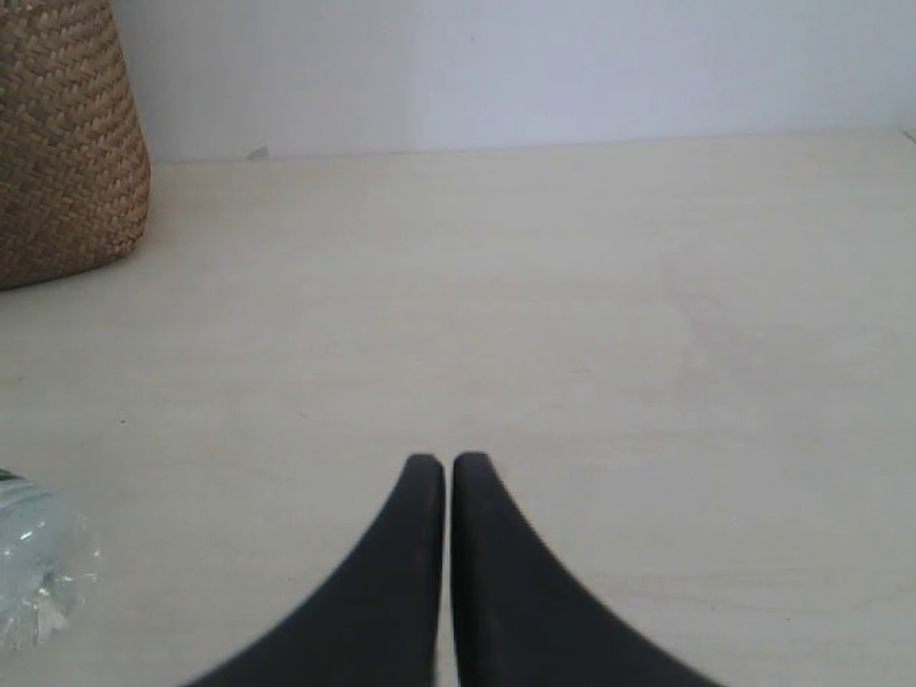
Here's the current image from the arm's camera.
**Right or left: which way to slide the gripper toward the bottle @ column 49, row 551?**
Left.

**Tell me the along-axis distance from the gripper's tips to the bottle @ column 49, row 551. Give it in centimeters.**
16.8 centimeters.

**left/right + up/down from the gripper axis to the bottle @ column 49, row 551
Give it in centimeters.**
Left 18.3 centimeters, down 14.2 centimeters.

